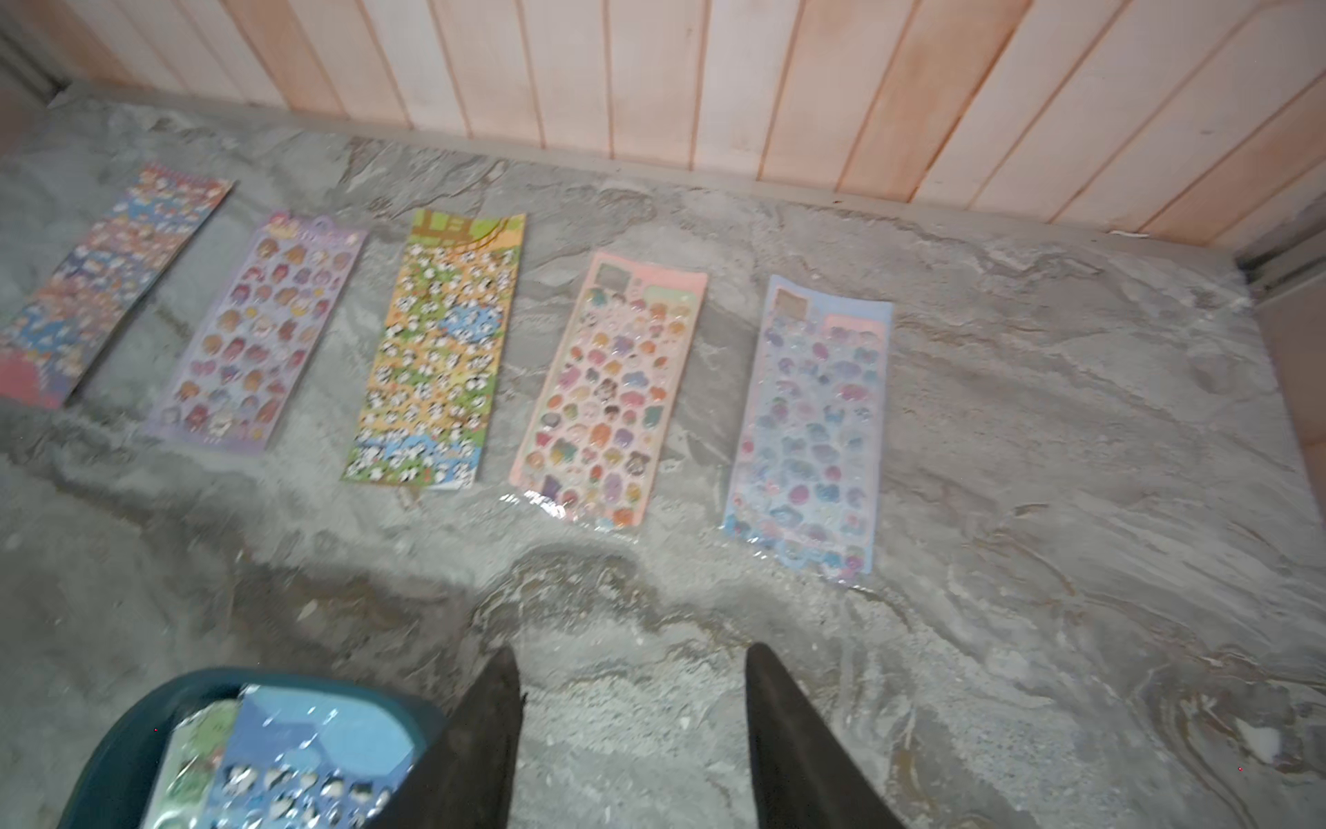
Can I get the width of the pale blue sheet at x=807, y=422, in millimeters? About 94 mm.
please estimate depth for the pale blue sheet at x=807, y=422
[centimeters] About 32.3 cm from the camera.
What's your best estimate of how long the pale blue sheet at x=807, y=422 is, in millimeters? Approximately 196 mm.
